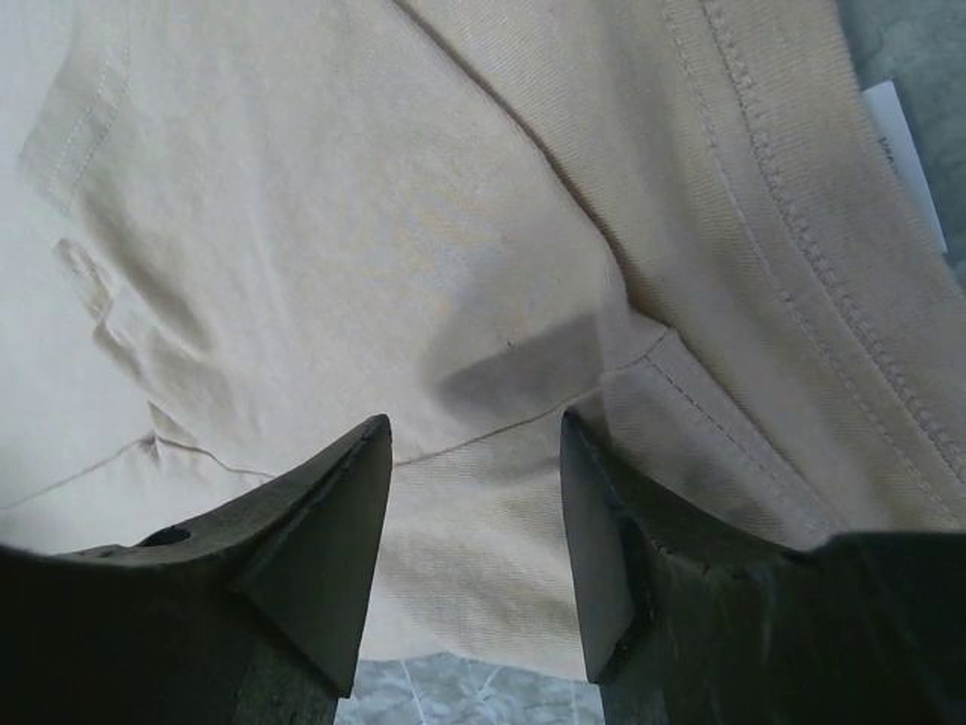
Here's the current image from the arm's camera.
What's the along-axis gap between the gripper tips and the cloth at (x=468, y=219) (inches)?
About 1.4 in.
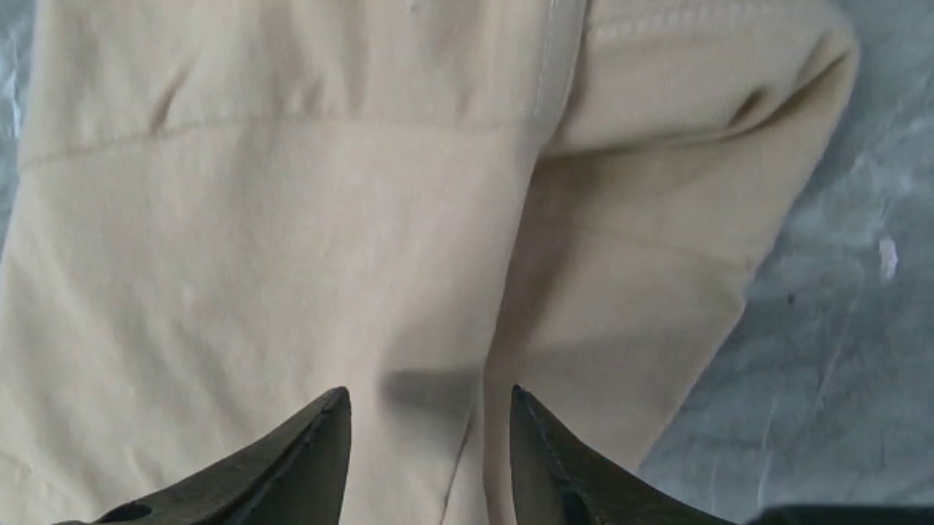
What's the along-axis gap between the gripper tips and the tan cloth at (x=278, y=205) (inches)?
About 1.9 in.
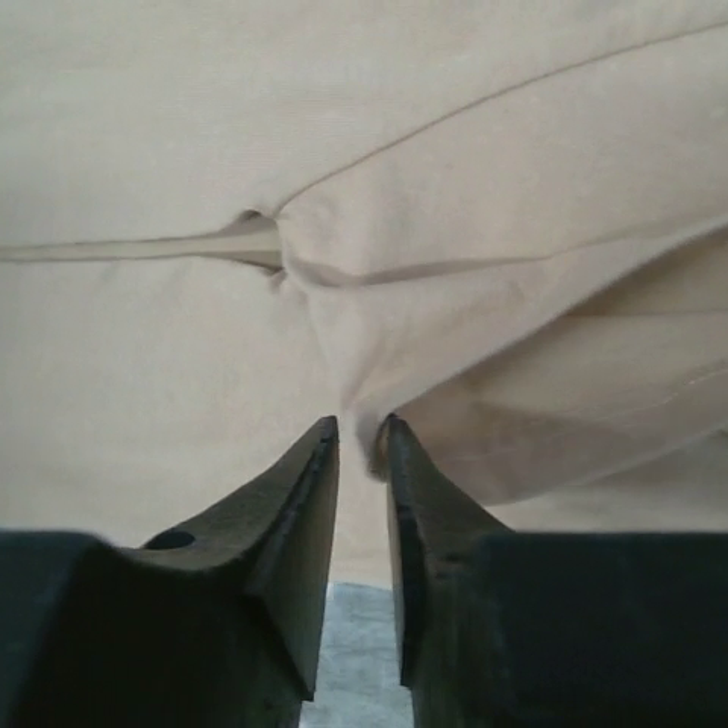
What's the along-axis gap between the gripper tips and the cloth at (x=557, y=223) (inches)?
About 2.4 in.
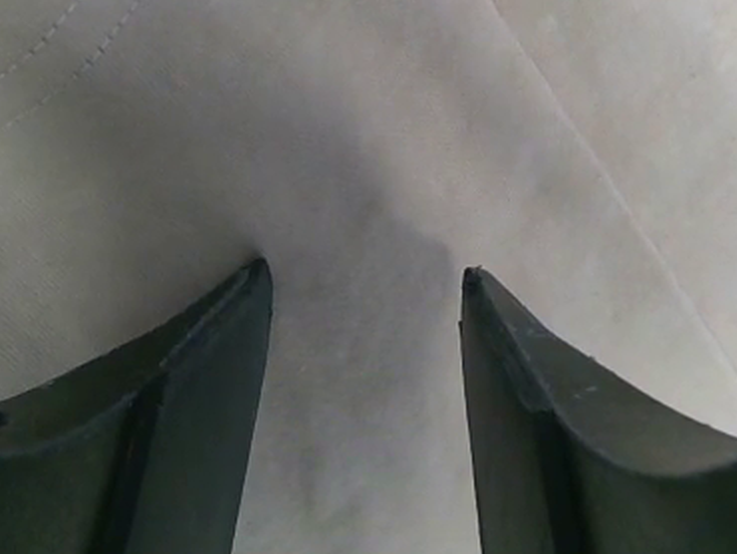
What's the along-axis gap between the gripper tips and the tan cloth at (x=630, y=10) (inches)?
About 2.0 in.
